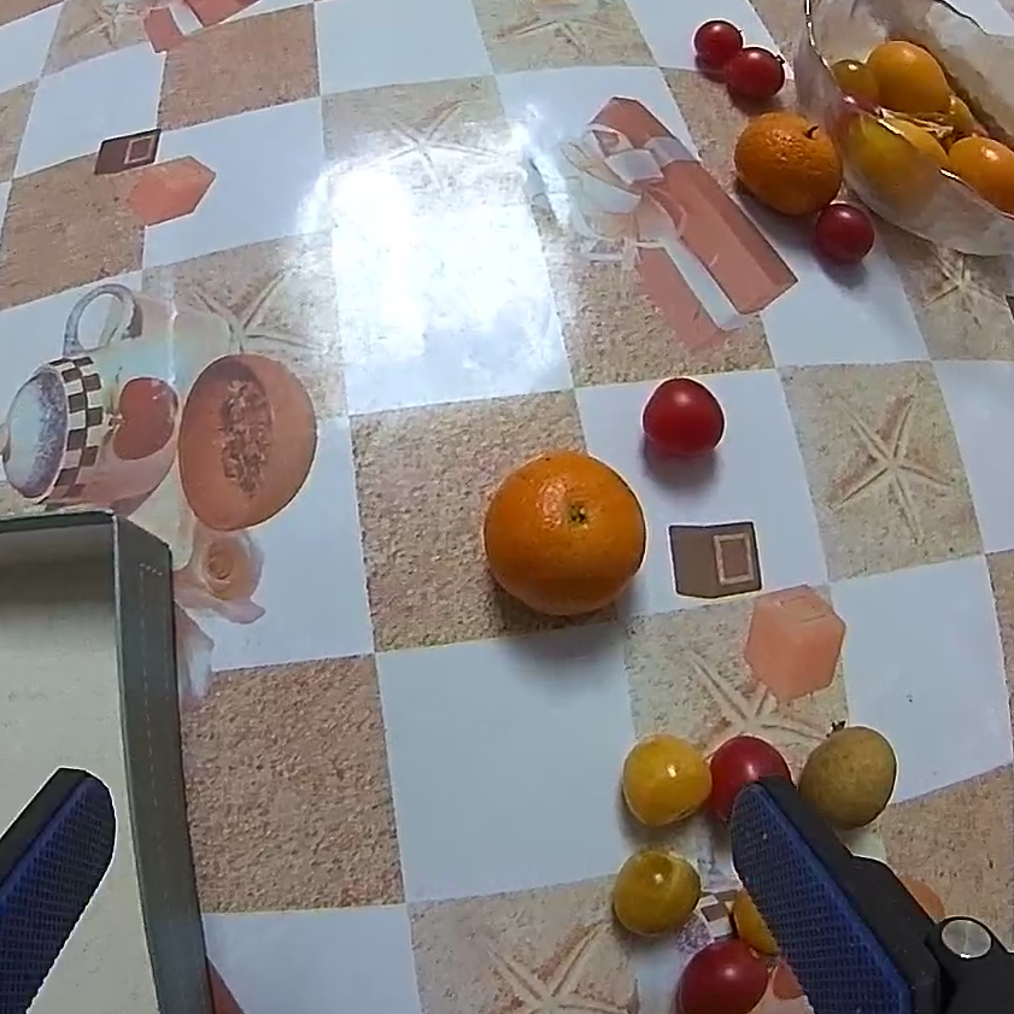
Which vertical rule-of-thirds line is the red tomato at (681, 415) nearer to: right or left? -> Right.
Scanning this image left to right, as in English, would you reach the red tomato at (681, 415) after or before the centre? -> After.
